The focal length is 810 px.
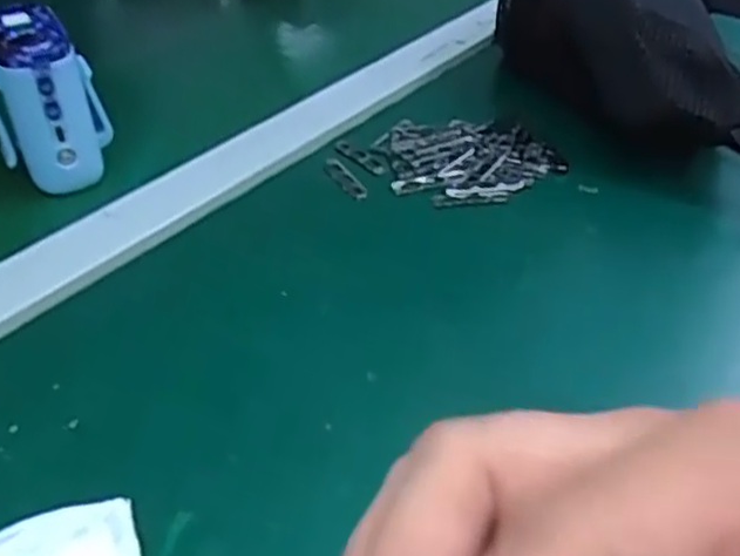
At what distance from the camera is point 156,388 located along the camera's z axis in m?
0.341

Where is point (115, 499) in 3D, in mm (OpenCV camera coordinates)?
(-87, 76, 287)

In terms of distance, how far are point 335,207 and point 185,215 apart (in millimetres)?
80

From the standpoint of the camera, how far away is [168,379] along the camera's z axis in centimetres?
34.6

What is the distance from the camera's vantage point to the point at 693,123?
43.1 centimetres

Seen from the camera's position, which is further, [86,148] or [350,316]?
[86,148]

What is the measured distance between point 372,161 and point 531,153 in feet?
0.305

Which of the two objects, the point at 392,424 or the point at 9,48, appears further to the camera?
the point at 9,48

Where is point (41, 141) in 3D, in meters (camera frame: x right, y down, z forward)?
(-0.173, -0.072, 0.440)

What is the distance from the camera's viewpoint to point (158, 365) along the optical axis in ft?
1.152

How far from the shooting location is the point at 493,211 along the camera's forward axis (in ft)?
1.418

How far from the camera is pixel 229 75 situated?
1111mm

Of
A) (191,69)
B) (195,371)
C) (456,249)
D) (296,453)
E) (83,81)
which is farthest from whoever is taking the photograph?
(191,69)

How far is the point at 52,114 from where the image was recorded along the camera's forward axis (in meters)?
0.429

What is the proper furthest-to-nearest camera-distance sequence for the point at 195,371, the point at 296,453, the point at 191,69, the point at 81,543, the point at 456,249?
the point at 191,69 → the point at 456,249 → the point at 195,371 → the point at 296,453 → the point at 81,543

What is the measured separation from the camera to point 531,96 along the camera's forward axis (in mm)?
517

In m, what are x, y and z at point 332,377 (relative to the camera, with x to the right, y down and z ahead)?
(-0.015, 0.041, 0.339)

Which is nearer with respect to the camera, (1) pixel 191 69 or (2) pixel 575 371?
(2) pixel 575 371

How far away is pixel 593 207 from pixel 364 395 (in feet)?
0.590

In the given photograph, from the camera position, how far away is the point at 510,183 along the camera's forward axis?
1.471 feet

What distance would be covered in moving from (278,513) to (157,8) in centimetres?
85.4

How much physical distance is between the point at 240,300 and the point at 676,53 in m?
0.261

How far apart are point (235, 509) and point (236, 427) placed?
1.48 inches
